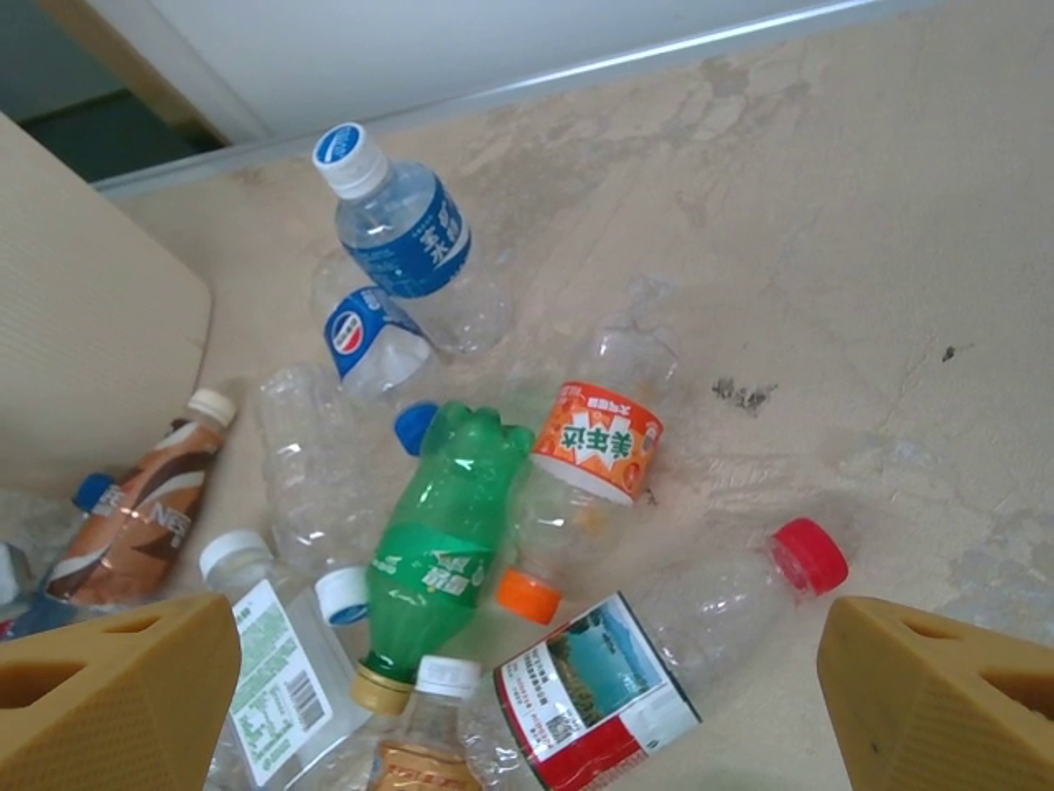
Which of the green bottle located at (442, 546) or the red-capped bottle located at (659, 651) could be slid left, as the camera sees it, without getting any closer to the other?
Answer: the green bottle
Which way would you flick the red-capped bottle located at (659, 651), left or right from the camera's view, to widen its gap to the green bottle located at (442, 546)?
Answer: right
